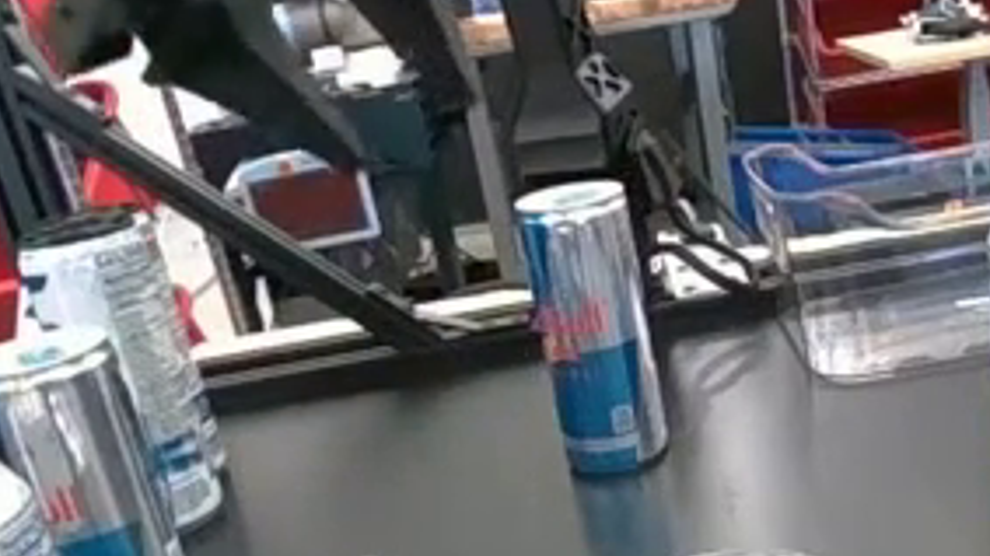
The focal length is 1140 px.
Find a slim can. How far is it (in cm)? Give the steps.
Pixel: (585, 278)
Edge pixels: (569, 188), (619, 470)
Apparent size = √((619 − 569)² + (470 − 188)²) = 286 px
Real size ≈ 14.0 cm
Distance from the camera = focal length × real size ÷ apparent size = 1140 × 14.0 ÷ 286 = 55.8 cm
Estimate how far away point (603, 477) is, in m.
0.571
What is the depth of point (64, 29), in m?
0.366
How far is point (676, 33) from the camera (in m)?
2.962
